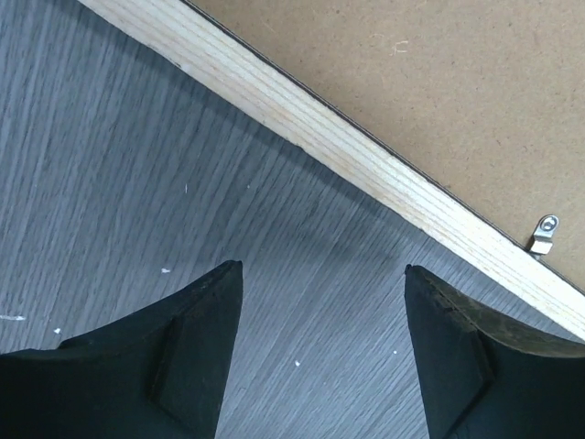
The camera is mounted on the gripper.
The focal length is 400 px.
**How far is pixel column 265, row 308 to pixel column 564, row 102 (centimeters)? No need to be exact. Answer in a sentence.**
The direct distance between pixel column 265, row 308 and pixel column 564, row 102 works out to 13 cm.

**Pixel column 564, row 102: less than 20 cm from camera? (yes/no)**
Yes

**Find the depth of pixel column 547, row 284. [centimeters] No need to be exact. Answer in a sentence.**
In this image, the depth of pixel column 547, row 284 is roughly 14 cm.

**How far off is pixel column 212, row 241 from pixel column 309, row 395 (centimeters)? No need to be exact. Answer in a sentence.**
Measured in 3D, the distance from pixel column 309, row 395 to pixel column 212, row 241 is 9 cm.

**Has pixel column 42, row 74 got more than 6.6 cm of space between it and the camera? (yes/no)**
Yes

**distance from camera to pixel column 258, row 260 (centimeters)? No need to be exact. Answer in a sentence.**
In this image, the depth of pixel column 258, row 260 is roughly 16 cm.

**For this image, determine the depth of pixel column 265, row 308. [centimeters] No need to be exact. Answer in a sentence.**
From the lens, pixel column 265, row 308 is about 17 cm away.

